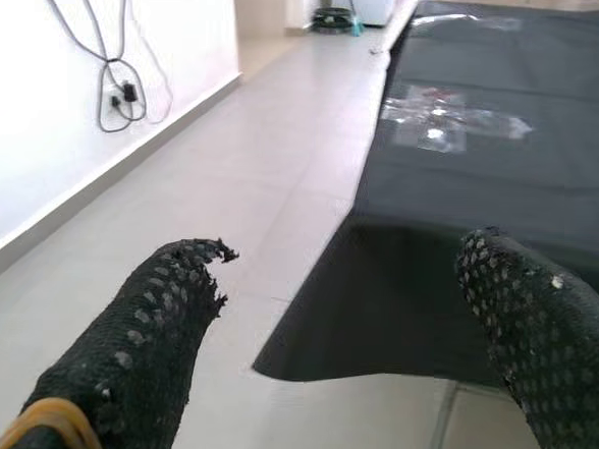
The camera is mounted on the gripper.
farther from viewpoint the spot at [80, 414] vs the spot at [499, 338]:
The spot at [499, 338].
the spot at [537, 10] → the spot at [513, 257] length:
89.3 cm.
est. distance the spot at [80, 414] to the spot at [87, 357]:
0.8 cm.
